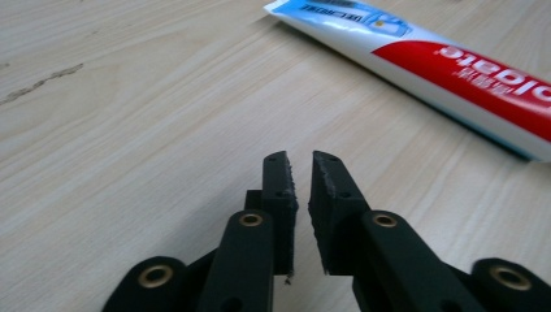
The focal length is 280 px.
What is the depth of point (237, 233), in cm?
6.5
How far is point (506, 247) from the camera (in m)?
0.136
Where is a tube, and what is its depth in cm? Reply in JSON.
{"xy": [447, 72], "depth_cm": 15.3}
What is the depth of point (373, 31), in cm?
16.6
